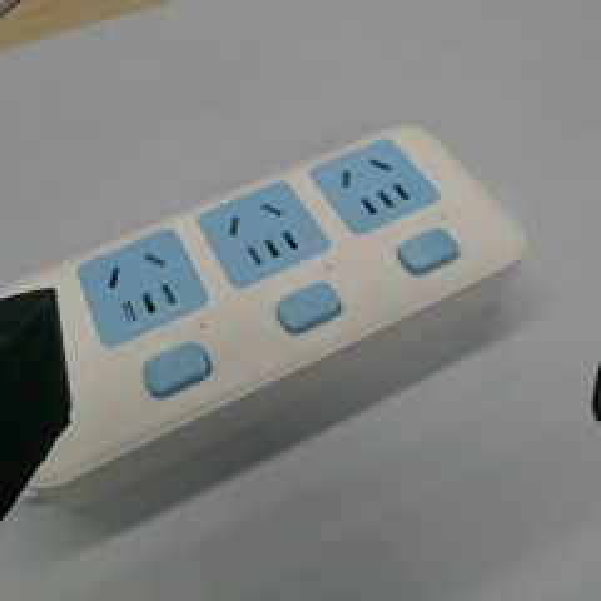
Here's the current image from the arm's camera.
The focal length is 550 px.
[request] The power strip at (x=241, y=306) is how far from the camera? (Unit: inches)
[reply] 6.4 in
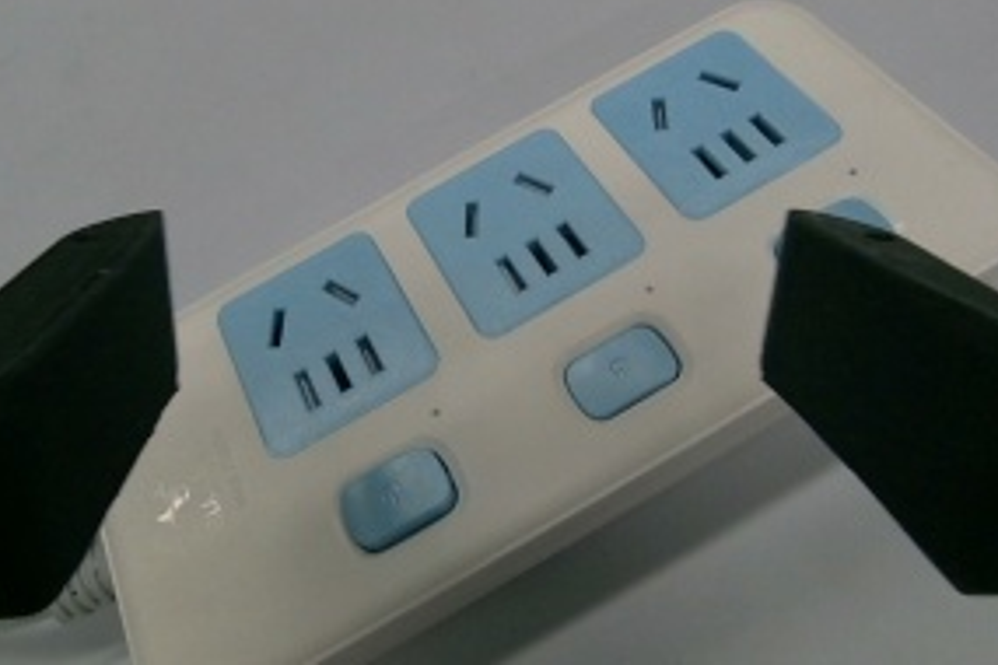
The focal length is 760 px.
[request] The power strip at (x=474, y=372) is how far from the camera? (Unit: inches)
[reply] 5.1 in
